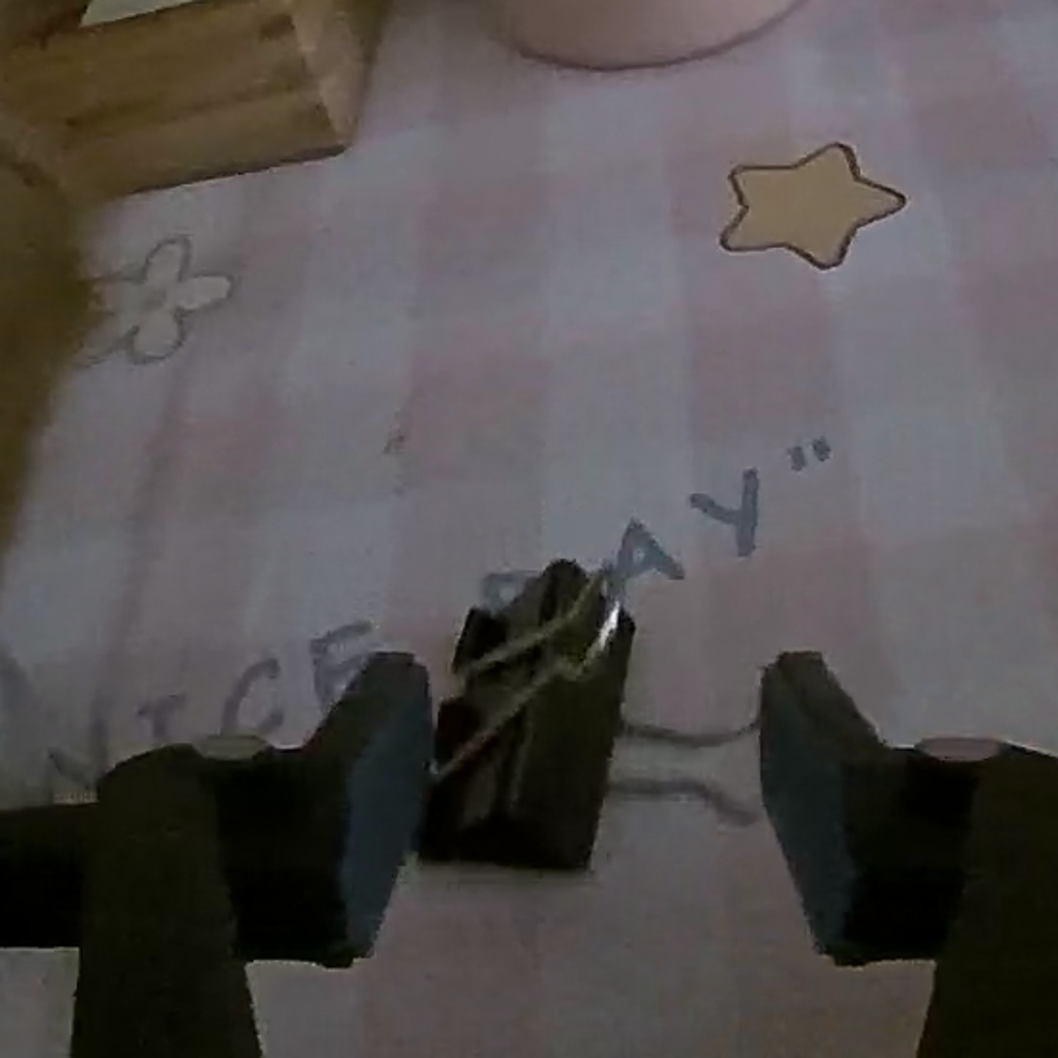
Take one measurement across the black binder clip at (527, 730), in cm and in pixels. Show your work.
Real size: about 4.6 cm
Edge pixels: (506, 868), (555, 561)
Size in the image = sqrt((555 - 506)^2 + (868 - 561)^2) = 311 px
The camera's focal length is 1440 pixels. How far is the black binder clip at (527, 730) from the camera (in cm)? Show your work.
Depth = focal length * real size / size in the image = 1440 * 4.6 / 311 = 21.3 cm
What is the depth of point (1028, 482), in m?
0.222
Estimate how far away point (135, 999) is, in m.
0.064
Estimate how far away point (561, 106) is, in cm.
32.0
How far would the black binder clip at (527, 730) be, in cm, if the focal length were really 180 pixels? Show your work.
Depth = focal length * real size / size in the image = 180 * 4.6 / 311 = 2.7 cm
